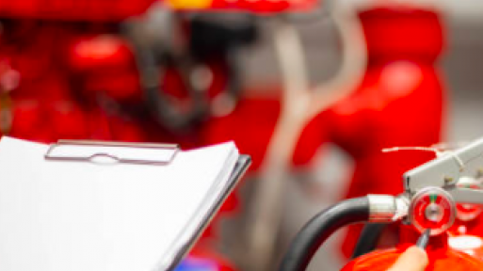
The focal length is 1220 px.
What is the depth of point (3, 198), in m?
1.061
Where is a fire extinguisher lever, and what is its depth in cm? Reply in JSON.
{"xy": [466, 156], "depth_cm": 109.3}
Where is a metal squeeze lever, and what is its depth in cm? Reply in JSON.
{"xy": [451, 171], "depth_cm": 108.0}
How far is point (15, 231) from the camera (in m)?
1.025
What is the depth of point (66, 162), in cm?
110.4
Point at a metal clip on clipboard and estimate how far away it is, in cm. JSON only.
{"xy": [112, 152], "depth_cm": 110.7}
